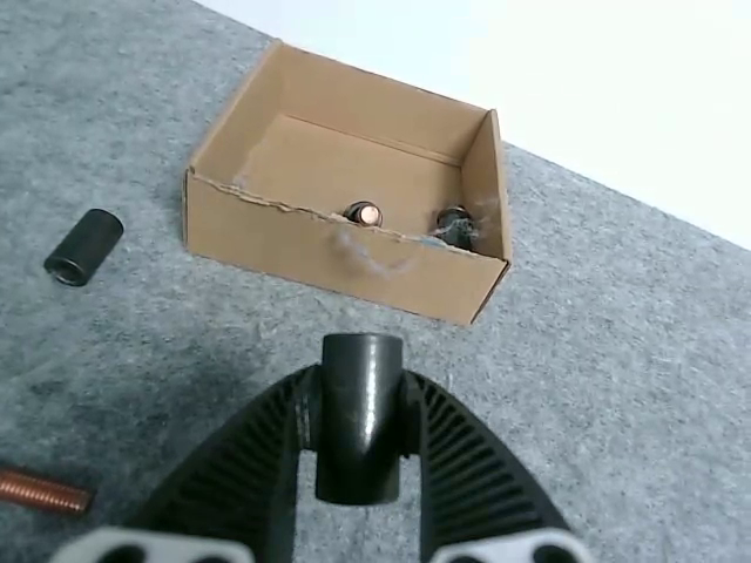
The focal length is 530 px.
[request] Before I go further, how long is the black sleeve? Answer in cm. Return JSON.
[reply] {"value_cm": 3.7}
[request] Would you mind estimating how wide the black sleeve is? Answer in cm. Return JSON.
[reply] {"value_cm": 2.2}
[request] Out of the box and the black sleeve, which is closer in? Return JSON.
[reply] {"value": "black sleeve"}
[request] How far is the black sleeve at (357, 413) located from the box at (293, 239)? Answer in cm. Return JSON.
[reply] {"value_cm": 14.0}
